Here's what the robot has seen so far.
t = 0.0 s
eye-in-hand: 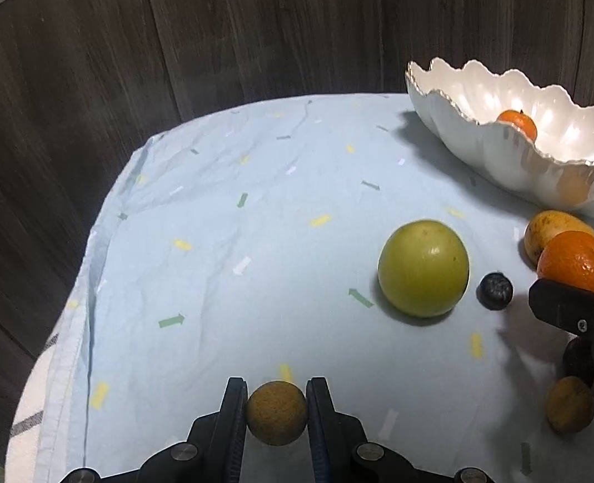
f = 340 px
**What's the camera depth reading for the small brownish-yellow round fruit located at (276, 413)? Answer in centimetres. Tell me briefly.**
Estimated at 9.7 centimetres.

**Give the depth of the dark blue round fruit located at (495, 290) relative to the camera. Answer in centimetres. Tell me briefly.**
Maybe 16.5 centimetres.

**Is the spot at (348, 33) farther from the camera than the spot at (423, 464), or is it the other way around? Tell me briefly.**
The farther one is the spot at (348, 33).

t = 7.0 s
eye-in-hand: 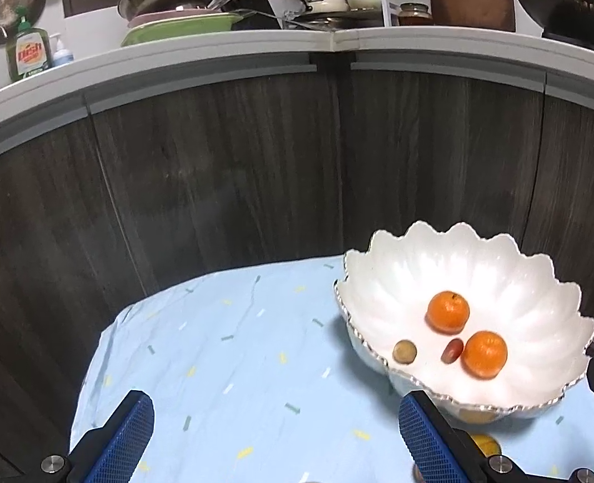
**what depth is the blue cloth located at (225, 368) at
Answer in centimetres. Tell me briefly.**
About 32.4 centimetres from the camera.

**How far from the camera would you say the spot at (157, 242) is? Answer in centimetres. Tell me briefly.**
Depth: 48.0 centimetres.

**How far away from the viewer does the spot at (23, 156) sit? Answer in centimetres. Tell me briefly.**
About 30.9 centimetres from the camera.

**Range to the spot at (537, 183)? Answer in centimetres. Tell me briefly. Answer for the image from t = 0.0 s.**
Looks like 20.2 centimetres.

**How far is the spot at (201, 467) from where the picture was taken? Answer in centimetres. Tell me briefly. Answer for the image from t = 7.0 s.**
It's 22.6 centimetres away.

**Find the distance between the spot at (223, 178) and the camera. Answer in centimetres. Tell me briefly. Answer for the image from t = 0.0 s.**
Close to 28.0 centimetres.

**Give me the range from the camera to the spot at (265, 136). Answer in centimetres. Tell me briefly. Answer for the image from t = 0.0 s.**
34.0 centimetres.

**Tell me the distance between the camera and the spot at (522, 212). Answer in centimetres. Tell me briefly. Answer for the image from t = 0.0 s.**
23.3 centimetres.

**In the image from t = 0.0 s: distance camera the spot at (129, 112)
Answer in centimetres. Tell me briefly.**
39.6 centimetres, roughly.

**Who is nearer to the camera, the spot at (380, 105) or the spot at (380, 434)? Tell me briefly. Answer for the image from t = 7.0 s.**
That's the spot at (380, 434).

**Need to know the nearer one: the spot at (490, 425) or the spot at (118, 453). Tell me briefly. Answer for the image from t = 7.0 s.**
The spot at (118, 453).

